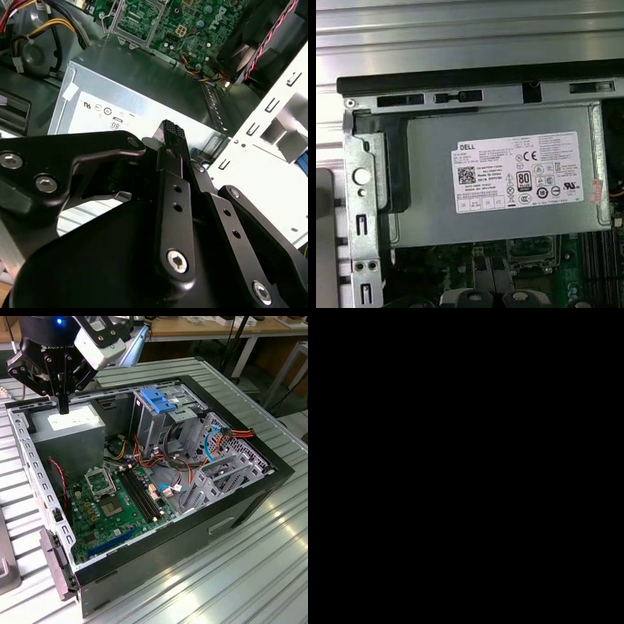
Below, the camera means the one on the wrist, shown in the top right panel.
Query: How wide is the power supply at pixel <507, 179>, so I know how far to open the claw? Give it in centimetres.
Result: That'd be about 7.8 cm.
